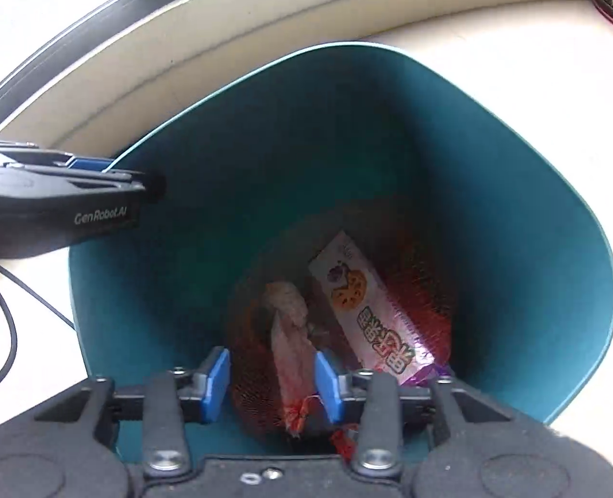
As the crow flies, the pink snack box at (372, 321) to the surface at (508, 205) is 13.7 cm.
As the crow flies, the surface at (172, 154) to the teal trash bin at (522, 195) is 19.2 cm.
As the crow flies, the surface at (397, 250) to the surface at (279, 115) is 16.3 cm.
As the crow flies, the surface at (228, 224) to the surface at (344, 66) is 13.4 cm.
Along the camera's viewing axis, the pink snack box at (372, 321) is 27.0 cm out.
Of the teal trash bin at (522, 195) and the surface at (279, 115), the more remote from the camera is the surface at (279, 115).
